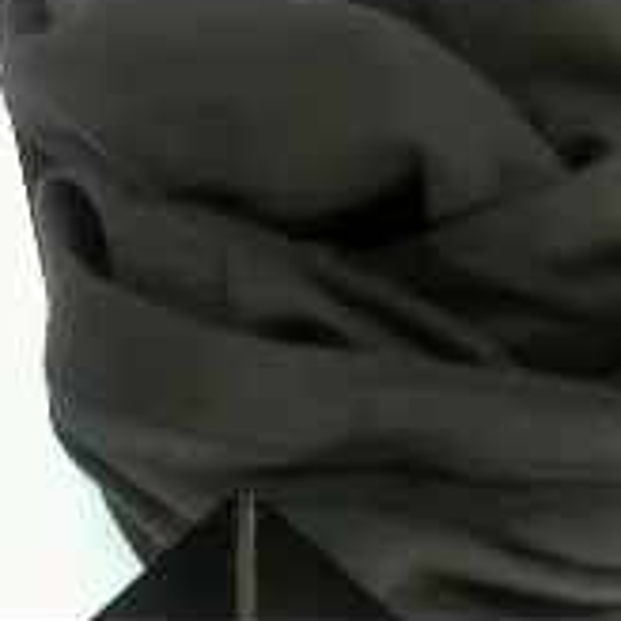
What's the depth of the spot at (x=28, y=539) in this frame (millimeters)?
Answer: About 297 mm from the camera.
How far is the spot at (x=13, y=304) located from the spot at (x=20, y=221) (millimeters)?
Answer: ~28 mm
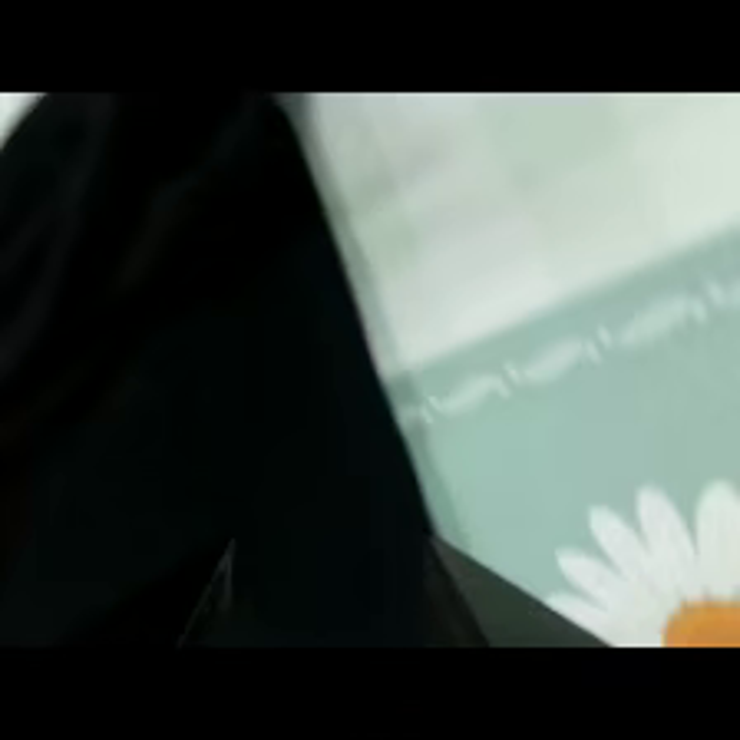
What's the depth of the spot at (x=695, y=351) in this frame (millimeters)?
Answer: About 239 mm from the camera.
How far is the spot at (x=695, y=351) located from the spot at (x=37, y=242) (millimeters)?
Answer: ~281 mm
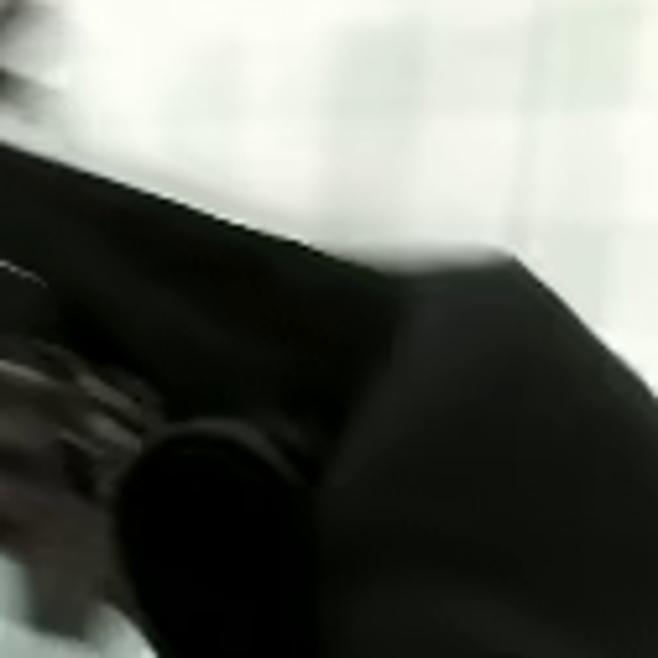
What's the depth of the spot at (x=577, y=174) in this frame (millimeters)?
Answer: About 448 mm from the camera.
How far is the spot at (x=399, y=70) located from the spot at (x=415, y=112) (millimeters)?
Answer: ~19 mm
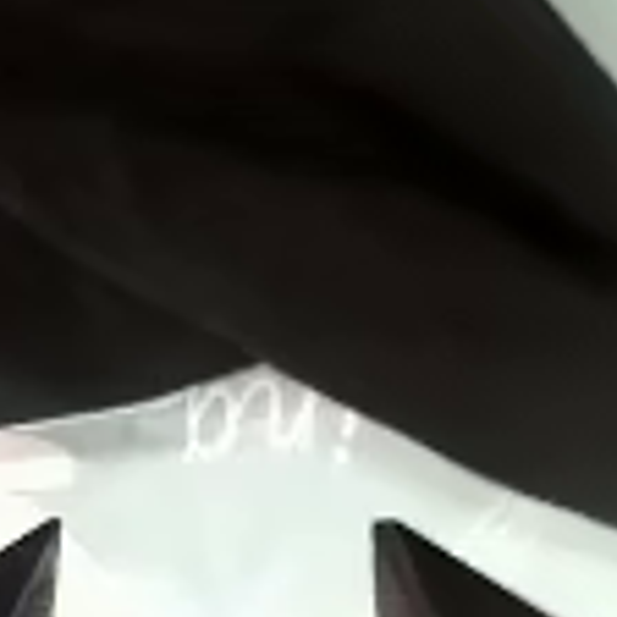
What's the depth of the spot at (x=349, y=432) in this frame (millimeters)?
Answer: About 257 mm from the camera.
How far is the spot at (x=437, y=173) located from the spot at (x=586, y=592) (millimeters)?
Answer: ~86 mm
